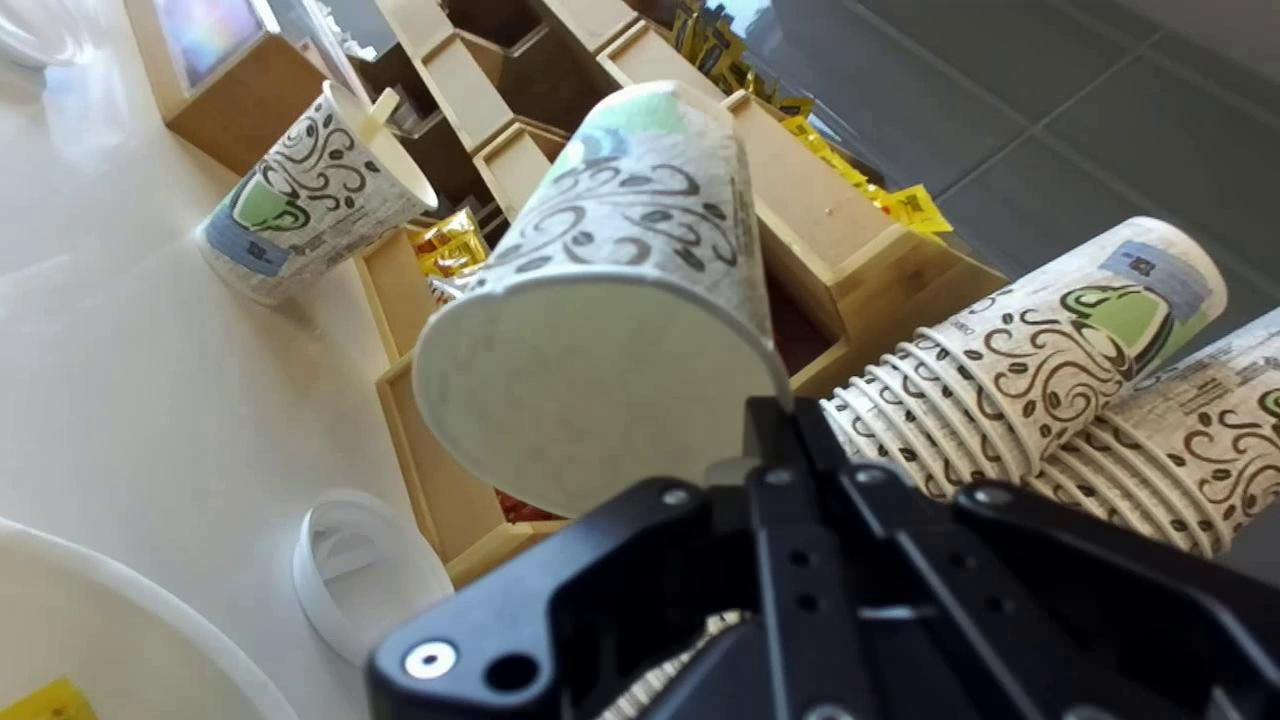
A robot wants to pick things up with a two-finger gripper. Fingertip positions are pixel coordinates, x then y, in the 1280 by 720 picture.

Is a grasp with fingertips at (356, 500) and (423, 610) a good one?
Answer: Yes

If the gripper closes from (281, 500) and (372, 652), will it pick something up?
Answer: Yes

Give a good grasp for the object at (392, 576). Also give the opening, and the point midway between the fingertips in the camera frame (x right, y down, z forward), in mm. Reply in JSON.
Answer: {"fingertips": [[320, 486], [424, 620]], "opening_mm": 83, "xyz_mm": [-134, 94, 359]}

